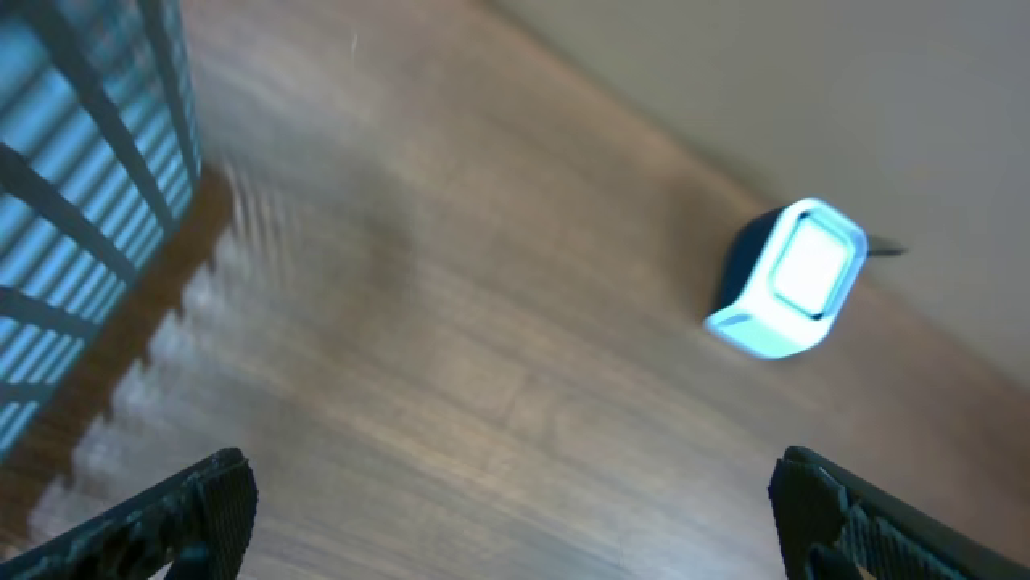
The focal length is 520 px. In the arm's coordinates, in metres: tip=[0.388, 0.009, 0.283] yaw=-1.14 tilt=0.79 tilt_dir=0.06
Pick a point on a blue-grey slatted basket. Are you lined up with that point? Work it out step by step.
Blue-grey slatted basket: at (98, 128)
Where the gripper would land if lowered vertically: (368, 444)
Offset right in the picture ≈ -0.125 m
Offset up in the picture ≈ 0.119 m
Picture right, in the arm's axes = (cos(yaw), sin(yaw)) = (cos(-1.14), sin(-1.14)) = (0.418, -0.909)
Picture up, in the arm's axes = (-sin(yaw), cos(yaw)) = (0.909, 0.418)
Move = offset right × picture right + offset up × picture up = -0.125 × (0.418, -0.909) + 0.119 × (0.909, 0.418) = (0.056, 0.163) m
New position = tip + move = (0.388, 0.009) + (0.056, 0.163) = (0.444, 0.172) m
Distance to move = √(0.056² + 0.163²) = 0.172 m
Lined up (within 0.02 m)? 0.172 ≥ 0.02, so no
